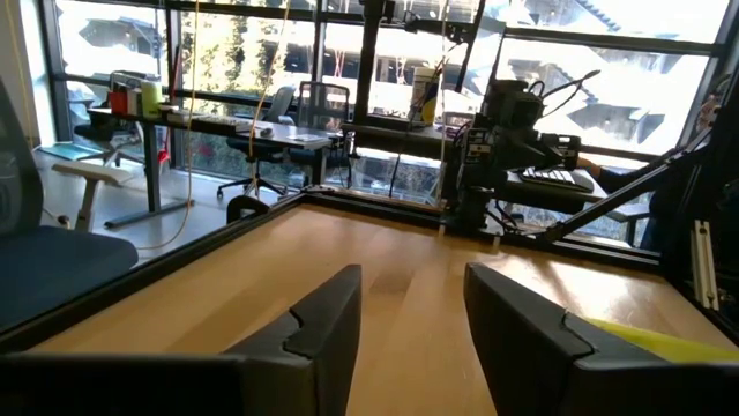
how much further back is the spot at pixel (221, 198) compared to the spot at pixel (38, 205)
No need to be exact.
About 2.2 m.
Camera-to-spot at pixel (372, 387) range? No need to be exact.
About 0.3 m.
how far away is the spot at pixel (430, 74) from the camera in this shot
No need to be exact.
About 1.3 m.
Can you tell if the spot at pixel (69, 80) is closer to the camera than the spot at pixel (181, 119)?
no
